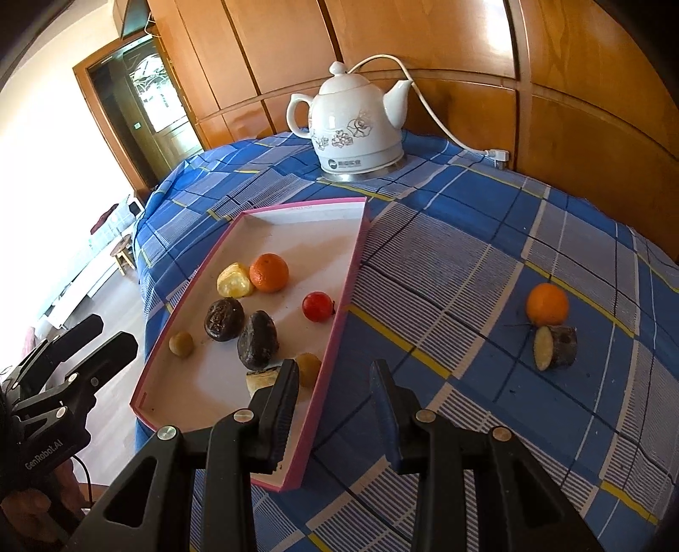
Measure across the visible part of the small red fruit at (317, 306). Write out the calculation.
Actual span ≈ 2.7 cm
Edges: (306, 318), (329, 296)
Span in the image = √((329 - 306)² + (318 - 296)²) = 32 px
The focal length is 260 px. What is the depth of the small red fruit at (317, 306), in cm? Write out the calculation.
Depth = focal length × actual span / span in the image = 260 × 2.7 / 32 = 21.9 cm
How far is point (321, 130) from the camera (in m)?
0.341
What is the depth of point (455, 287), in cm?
22.4
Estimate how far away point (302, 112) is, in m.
0.617
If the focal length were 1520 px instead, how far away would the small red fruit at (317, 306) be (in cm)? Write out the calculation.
Depth = focal length × actual span / span in the image = 1520 × 2.7 / 32 = 128.2 cm
